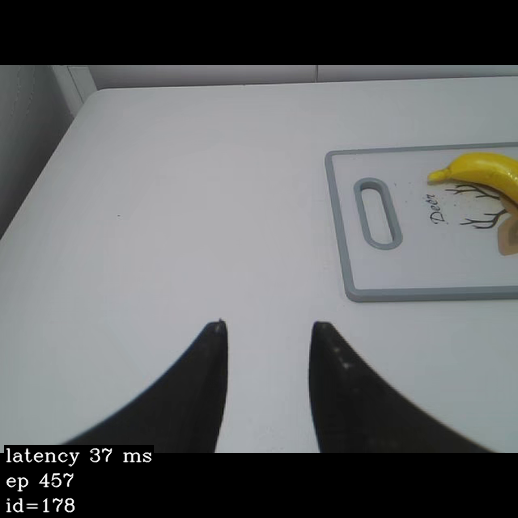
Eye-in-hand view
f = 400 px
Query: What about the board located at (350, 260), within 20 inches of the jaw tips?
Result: Yes
